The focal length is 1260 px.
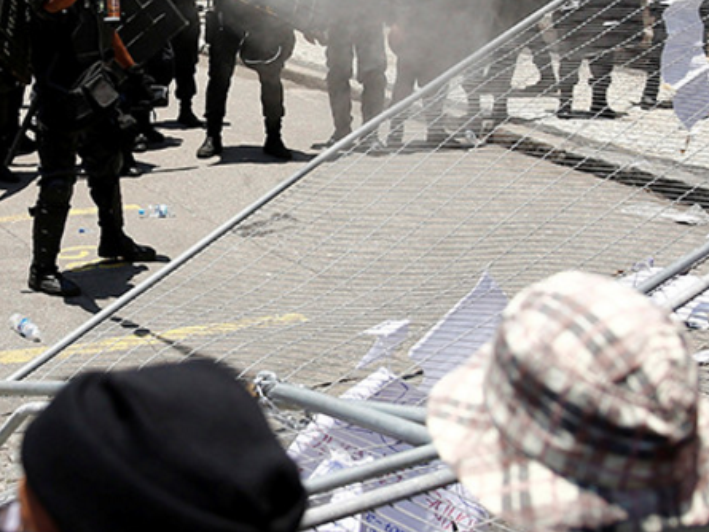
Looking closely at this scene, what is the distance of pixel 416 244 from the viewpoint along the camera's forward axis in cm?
583

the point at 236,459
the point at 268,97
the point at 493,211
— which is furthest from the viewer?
the point at 268,97

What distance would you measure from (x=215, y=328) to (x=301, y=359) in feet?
2.95

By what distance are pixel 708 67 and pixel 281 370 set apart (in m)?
2.34

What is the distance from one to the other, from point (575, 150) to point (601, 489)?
469 cm

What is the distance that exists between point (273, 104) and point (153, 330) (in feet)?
14.0

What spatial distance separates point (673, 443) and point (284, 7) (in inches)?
307

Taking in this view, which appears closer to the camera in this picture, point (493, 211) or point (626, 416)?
point (626, 416)

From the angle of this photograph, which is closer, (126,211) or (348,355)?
(348,355)

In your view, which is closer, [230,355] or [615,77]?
[230,355]

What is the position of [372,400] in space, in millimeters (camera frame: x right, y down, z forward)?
(46, 347, 3267)

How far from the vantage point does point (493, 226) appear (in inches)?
234

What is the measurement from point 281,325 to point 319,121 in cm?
584

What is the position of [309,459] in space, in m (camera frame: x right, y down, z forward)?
(-0.11, 0.48, 3.13)

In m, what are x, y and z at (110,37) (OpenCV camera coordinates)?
(-1.22, -1.15, 6.39)

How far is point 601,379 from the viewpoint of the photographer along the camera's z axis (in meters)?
1.35

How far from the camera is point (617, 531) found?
1.39 metres

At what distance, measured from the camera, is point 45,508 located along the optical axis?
1.28 metres

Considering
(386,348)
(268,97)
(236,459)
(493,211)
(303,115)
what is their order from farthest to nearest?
(303,115)
(268,97)
(493,211)
(386,348)
(236,459)

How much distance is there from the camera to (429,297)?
466 cm

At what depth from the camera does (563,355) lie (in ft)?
4.49

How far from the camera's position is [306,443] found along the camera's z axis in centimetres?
318

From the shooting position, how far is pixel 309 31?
9.10 m
